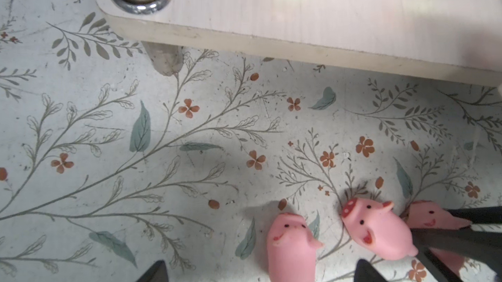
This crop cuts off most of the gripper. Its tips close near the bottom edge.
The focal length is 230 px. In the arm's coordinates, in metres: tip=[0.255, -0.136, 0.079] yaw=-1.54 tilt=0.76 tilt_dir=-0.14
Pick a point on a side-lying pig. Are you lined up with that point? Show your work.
Side-lying pig: pixel (288, 257)
Spot straight below the gripper: (241, 250)
Gap right in the picture ≈ 0.026 m
Gap up in the picture ≈ -0.001 m
Picture right, in the arm's axes = (cos(yaw), sin(yaw)) = (cos(-1.54), sin(-1.54)) = (0.031, -1.000)
Picture up, in the arm's axes = (-sin(yaw), cos(yaw)) = (1.000, 0.031)
Move = gap right * picture right + gap up * picture up = 0.026 * (0.031, -1.000) + (-0.001) * (1.000, 0.031) = (0.000, -0.026) m
New position = tip + move = (0.255, -0.136) + (0.000, -0.026) = (0.255, -0.162) m
Distance to move = sqrt(0.000^2 + (-0.026)^2) = 0.026 m
Lined up (within 0.02 m)? 0.026 >= 0.02, so no
